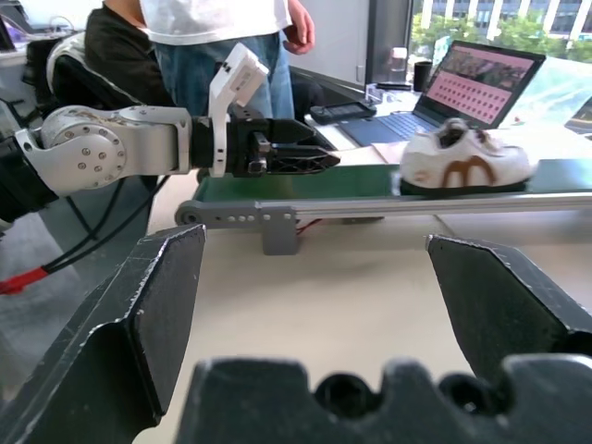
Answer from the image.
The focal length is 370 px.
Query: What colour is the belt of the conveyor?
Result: Dark green
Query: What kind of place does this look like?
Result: An office or robotics lab
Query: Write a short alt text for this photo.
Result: Robot arm beside a conveyor carrying a shoe
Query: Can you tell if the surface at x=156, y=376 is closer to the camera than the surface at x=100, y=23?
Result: Yes.
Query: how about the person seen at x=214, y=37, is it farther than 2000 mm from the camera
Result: No.
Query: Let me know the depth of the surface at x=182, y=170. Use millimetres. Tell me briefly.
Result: The depth is 321 mm.
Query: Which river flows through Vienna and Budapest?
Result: The Danube flows through both Vienna and Budapest.
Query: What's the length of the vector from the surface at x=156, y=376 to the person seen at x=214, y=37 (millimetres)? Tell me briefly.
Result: Estimated: 844 mm.
